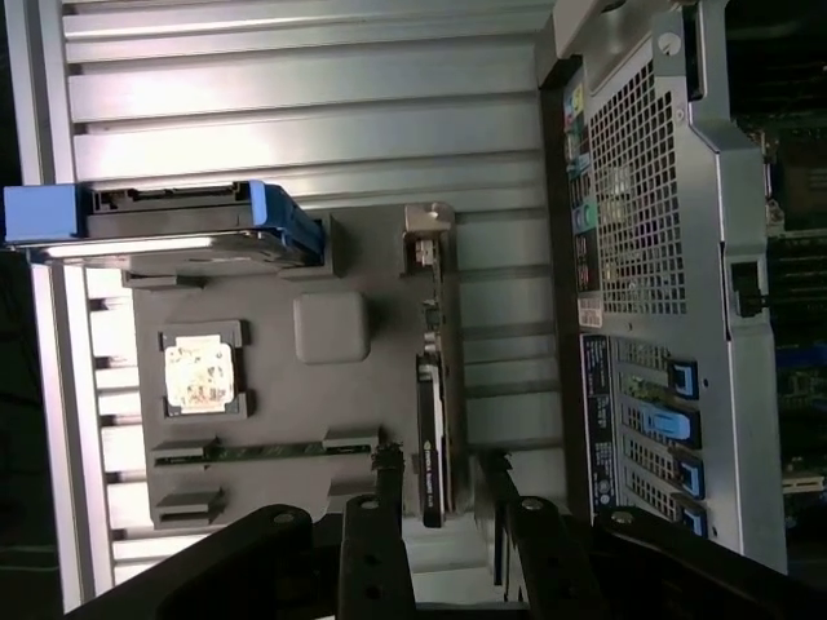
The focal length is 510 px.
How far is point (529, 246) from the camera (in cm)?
34.6
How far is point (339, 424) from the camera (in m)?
0.342
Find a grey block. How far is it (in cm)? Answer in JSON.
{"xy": [328, 319], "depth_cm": 20.1}
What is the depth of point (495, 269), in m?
0.348
